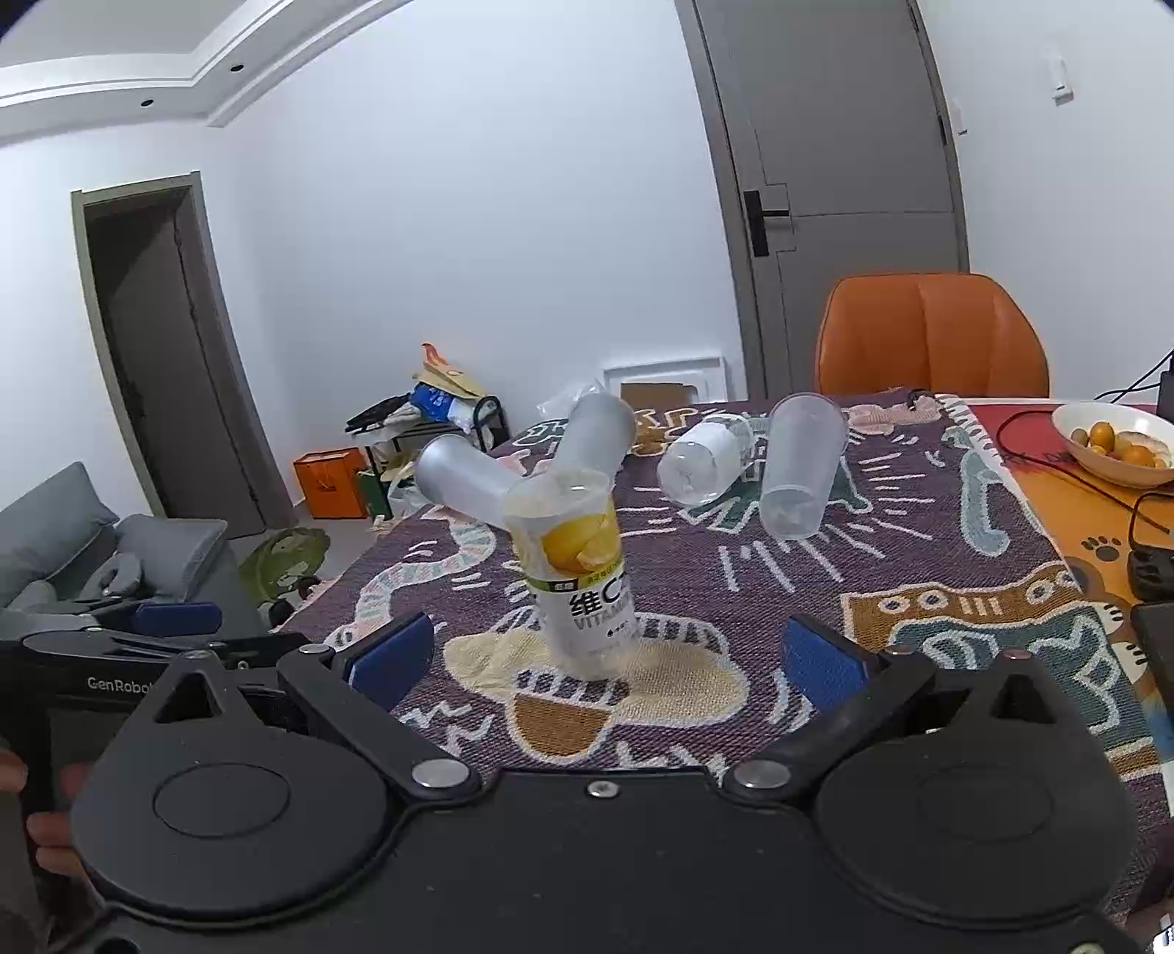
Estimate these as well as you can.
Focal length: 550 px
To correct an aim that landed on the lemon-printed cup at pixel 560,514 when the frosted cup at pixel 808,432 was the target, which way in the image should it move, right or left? right
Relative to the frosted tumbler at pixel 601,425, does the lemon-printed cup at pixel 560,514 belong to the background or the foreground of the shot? the foreground
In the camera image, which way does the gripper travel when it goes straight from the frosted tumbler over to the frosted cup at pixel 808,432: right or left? right
